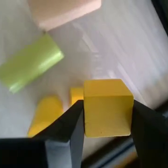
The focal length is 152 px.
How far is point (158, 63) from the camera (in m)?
0.194
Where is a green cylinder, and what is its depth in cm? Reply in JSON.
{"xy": [29, 63], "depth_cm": 14.1}
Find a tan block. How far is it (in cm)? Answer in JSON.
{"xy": [64, 10], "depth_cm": 13.5}
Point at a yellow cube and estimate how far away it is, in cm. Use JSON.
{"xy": [106, 113], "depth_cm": 9.5}
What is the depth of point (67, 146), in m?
0.060
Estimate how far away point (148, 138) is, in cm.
7.2
